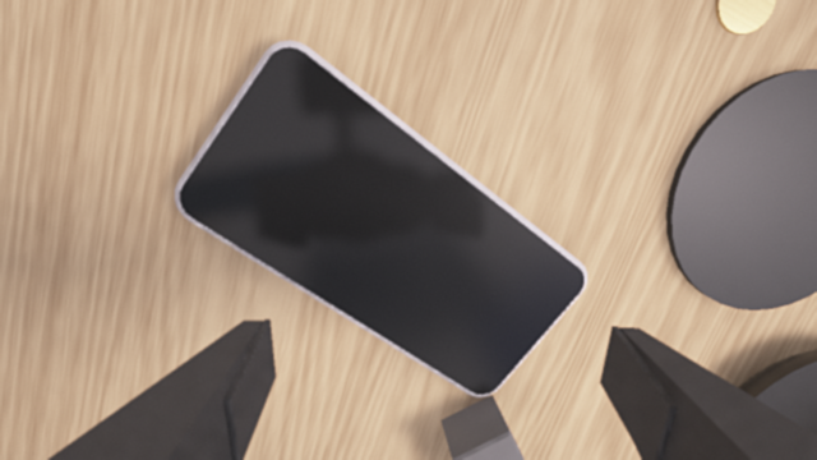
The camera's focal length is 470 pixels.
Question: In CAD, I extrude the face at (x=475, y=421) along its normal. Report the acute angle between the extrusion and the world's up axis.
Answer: ~90 degrees.

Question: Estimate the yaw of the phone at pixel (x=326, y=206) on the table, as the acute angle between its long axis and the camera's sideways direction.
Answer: ~38 degrees.

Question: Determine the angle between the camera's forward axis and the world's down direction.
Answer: ~18 degrees.

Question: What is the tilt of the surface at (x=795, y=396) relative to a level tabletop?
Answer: ~0 degrees.

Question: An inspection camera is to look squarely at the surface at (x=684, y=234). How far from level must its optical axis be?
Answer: ~90 degrees.

